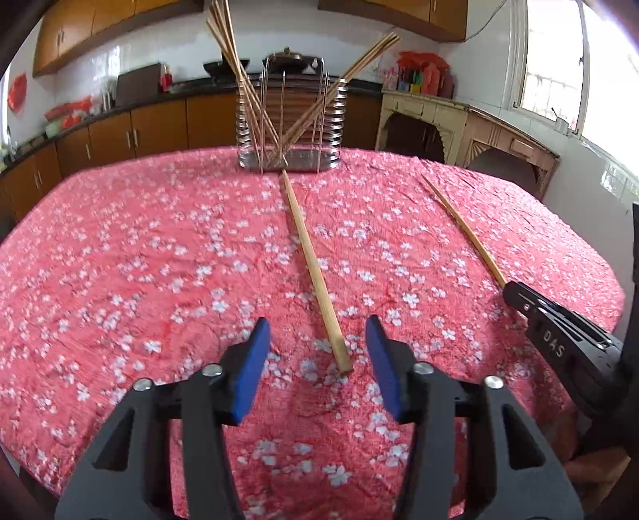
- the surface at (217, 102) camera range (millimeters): 1065
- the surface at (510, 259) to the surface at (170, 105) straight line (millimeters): 1558
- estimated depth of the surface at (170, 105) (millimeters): 991
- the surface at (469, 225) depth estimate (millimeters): 255
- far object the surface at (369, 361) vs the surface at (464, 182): surface at (464, 182)
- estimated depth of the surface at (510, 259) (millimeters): 212
